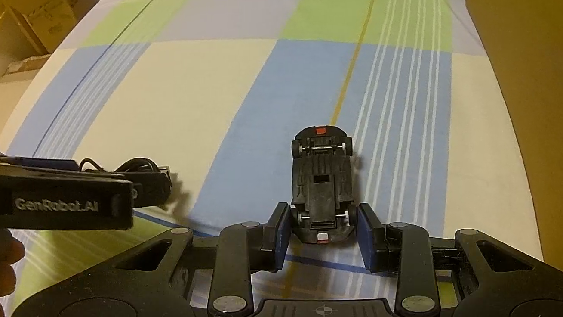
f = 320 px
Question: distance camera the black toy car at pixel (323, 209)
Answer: Roughly 13.7 cm from the viewpoint.

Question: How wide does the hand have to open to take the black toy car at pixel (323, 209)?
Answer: Maybe 2.7 cm.

